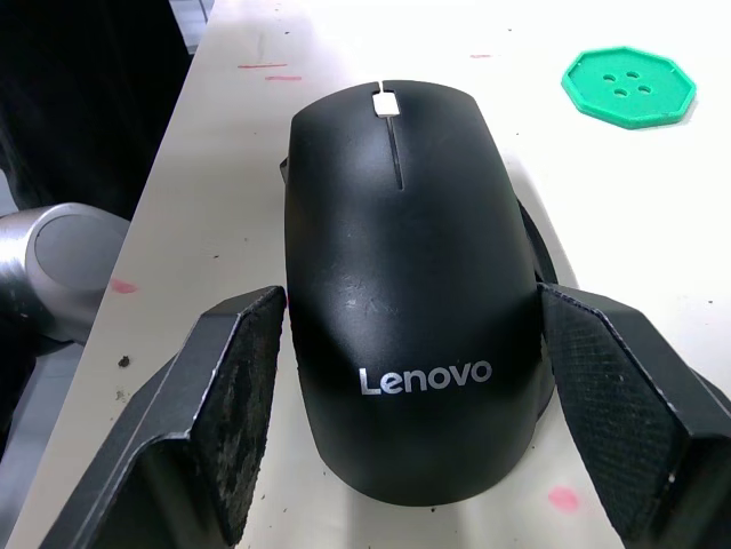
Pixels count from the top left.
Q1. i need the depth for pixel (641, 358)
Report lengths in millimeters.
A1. 65 millimeters

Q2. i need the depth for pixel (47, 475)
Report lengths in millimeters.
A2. 100 millimeters

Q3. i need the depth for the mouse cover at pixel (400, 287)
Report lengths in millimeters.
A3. 97 millimeters

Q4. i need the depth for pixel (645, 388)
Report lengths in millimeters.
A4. 62 millimeters

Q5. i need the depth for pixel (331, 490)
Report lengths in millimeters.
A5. 98 millimeters

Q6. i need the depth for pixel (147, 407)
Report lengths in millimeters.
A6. 60 millimeters

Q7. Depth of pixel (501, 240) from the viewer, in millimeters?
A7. 107 millimeters

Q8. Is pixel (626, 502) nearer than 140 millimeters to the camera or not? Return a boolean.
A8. true

